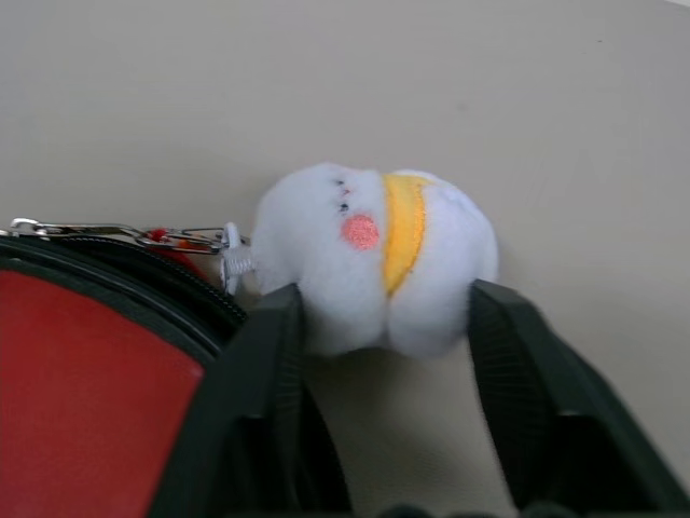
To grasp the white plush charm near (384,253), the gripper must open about 4.1 centimeters.
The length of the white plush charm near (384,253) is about 6.2 centimeters.
